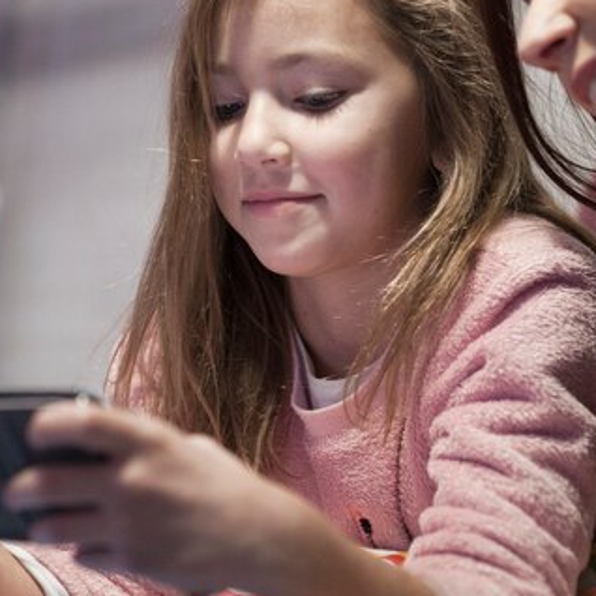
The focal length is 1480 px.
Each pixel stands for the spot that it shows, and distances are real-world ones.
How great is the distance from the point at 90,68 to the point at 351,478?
141 cm

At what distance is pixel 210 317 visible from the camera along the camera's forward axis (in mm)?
1040

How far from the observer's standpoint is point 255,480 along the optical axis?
0.58m

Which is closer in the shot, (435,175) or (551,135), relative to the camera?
(435,175)

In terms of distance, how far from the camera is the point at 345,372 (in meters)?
1.01

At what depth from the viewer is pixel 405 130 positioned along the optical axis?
96 centimetres

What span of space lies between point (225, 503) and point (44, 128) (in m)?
1.78

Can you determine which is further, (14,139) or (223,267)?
(14,139)

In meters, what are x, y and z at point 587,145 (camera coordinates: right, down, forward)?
(0.22, -0.11, 1.10)

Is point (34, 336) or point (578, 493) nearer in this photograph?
point (578, 493)

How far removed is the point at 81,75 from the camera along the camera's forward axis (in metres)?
2.25

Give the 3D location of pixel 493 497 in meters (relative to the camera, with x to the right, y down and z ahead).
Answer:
(0.10, 0.10, 0.73)

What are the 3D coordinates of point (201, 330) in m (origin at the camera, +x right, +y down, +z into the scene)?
(-0.07, 0.02, 1.04)

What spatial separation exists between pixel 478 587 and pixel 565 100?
0.66 meters

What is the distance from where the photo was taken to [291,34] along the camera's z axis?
3.09 feet

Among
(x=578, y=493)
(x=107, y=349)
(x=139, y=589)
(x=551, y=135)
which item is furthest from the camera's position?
(x=107, y=349)

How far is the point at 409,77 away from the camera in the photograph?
38.2 inches

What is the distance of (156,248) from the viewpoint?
1.08m

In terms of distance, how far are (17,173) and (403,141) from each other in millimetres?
1433

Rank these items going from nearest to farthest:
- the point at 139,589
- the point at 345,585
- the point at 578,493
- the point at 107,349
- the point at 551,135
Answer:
the point at 345,585, the point at 578,493, the point at 139,589, the point at 551,135, the point at 107,349

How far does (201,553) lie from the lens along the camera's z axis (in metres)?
0.57

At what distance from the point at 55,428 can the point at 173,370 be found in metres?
0.48

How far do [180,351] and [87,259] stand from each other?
1.18 m
